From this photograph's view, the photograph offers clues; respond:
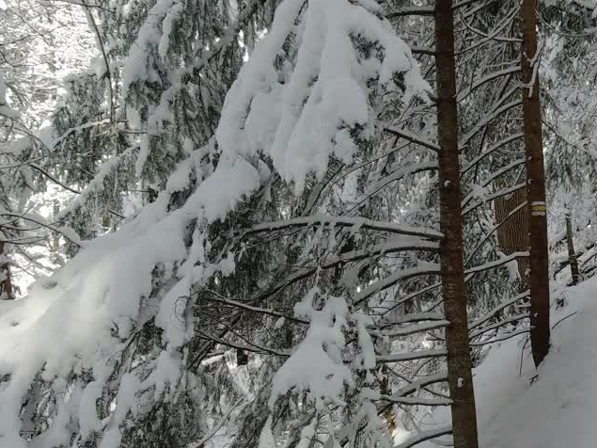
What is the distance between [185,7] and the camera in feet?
13.8

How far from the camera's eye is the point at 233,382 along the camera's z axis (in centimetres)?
627

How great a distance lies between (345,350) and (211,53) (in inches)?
97.9

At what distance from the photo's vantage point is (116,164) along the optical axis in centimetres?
540

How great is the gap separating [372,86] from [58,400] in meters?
2.43

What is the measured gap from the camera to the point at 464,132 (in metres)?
5.87

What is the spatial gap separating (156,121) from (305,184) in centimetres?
201

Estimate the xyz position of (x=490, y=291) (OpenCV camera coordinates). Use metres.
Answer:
(2.17, 0.76, 6.17)

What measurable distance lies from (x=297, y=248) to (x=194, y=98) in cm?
138

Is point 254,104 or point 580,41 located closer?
point 254,104

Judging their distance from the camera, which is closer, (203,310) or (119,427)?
(119,427)

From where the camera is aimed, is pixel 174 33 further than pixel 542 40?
No

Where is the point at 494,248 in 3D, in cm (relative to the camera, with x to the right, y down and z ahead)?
(235, 30, 656)

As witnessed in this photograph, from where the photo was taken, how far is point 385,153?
4.37 meters

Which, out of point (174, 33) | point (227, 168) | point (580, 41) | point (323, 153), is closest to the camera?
point (323, 153)

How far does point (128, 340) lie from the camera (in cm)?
337

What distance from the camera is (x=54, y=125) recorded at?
5.63 meters

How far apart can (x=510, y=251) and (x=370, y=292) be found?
9.78 feet

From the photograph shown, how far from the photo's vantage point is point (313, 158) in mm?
2856

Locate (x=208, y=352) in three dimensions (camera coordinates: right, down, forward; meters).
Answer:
(-0.62, 0.91, 4.16)

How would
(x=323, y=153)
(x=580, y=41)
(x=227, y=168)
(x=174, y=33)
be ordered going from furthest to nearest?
(x=580, y=41)
(x=174, y=33)
(x=227, y=168)
(x=323, y=153)

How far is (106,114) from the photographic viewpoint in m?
5.59

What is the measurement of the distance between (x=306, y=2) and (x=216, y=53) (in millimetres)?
1301
